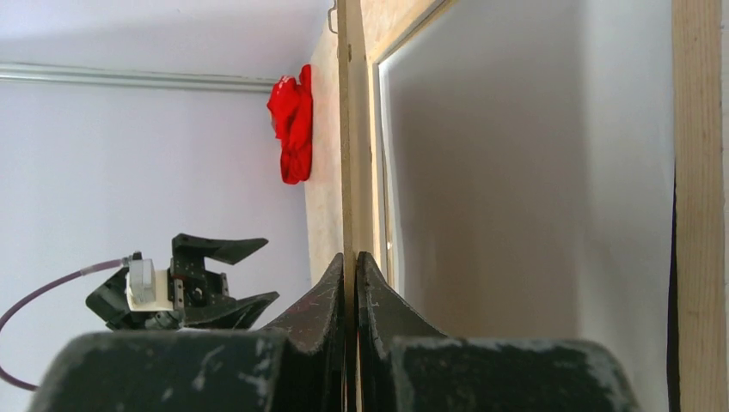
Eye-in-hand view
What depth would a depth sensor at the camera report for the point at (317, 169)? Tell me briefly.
Around 792 mm.
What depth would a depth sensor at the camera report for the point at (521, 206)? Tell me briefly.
Around 244 mm.
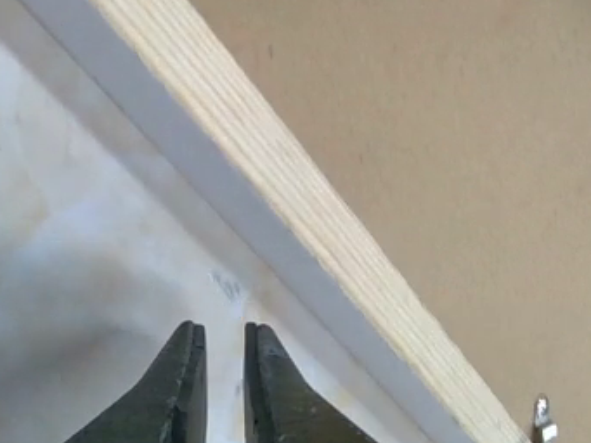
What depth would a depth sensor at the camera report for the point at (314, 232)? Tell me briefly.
Around 161 mm.
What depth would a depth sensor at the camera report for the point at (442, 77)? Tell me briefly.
Around 196 mm.
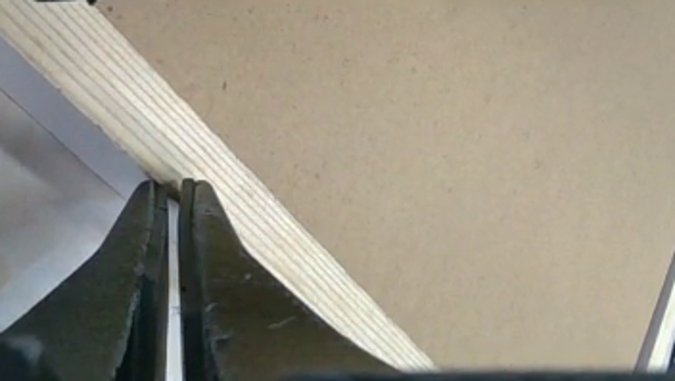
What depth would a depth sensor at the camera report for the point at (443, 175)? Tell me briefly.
Around 240 mm.
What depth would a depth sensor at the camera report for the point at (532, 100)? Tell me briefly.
Around 270 mm.
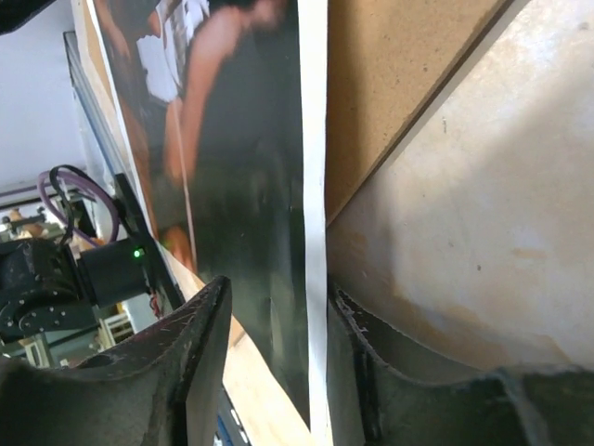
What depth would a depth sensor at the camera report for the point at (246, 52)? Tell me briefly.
Around 137 mm.
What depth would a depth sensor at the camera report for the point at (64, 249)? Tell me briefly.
Around 383 mm.
